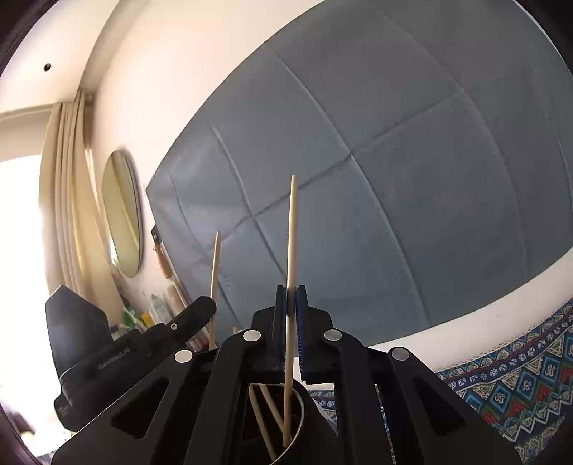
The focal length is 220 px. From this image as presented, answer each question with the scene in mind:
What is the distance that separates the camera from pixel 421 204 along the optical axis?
25.8 centimetres

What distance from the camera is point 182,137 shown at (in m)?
0.474

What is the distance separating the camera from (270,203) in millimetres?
381

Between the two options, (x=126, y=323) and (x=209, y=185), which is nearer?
(x=209, y=185)

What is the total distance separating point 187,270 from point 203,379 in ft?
1.864

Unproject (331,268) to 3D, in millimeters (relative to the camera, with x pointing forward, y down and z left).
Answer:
(350, 49, -73)

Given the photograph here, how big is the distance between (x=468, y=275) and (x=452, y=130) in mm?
208

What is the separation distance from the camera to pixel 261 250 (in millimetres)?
413

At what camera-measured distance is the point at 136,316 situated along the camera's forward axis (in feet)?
2.702

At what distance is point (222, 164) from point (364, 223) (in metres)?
0.299

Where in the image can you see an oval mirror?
[122, 215]

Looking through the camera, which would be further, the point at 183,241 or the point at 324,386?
the point at 183,241

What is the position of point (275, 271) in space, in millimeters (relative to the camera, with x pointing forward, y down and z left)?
(409, 62, 20)

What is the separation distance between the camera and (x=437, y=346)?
10.34 inches

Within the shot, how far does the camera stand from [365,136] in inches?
10.88

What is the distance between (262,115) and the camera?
351mm

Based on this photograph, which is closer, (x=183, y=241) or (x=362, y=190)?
(x=362, y=190)

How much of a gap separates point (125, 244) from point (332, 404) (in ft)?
3.252
